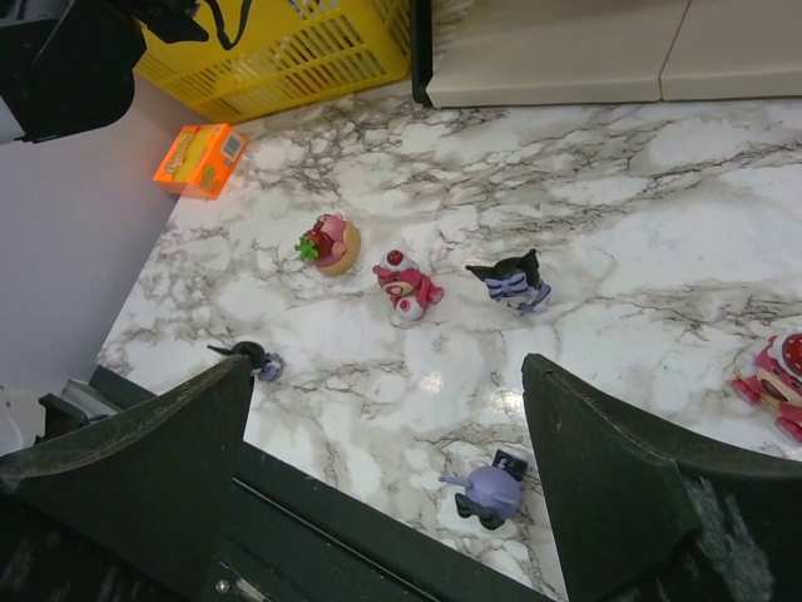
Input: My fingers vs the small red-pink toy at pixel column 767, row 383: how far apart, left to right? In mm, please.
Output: That's 191 millimetres to the right.
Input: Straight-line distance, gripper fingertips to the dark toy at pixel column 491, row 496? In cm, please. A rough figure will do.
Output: Distance is 19 centimetres.
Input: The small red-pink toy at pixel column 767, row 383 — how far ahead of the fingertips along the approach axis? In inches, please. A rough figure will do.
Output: Roughly 2 inches.
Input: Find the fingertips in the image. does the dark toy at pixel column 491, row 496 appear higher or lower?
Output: The dark toy at pixel column 491, row 496 is lower in the image.
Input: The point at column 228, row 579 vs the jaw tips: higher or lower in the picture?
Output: The point at column 228, row 579 is lower in the picture.
